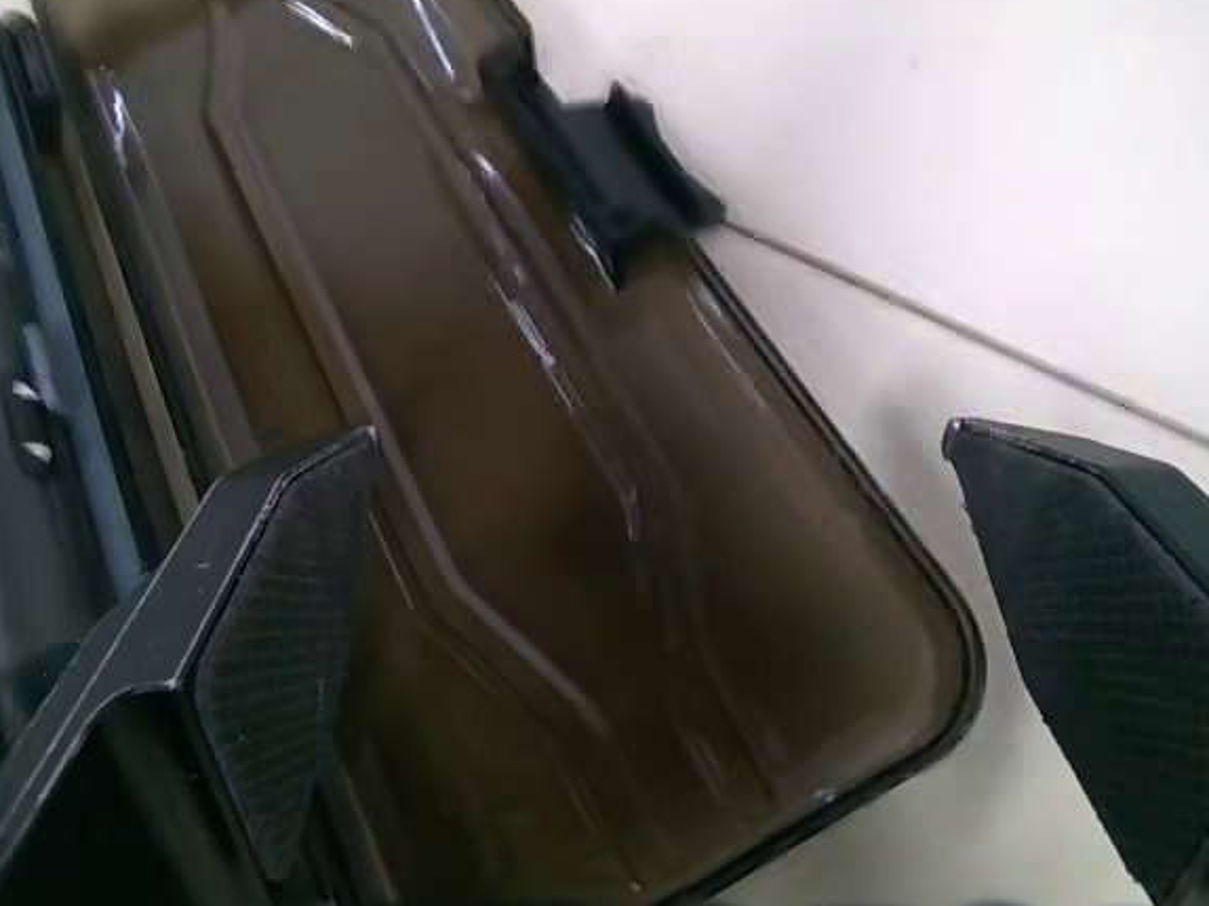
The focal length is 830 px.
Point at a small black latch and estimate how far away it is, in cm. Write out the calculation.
Position in the image: (605, 159)
Opposite edges: (544, 178), (651, 107)
Size in pixels = √((651 - 544)² + (178 - 107)²) = 128 px
Actual size ≈ 2.2 cm
Depth = focal length × actual size / size in pixels = 830 × 2.2 / 128 = 14.3 cm
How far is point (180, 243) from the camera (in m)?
0.144
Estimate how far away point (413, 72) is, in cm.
15.6
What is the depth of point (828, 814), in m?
0.094
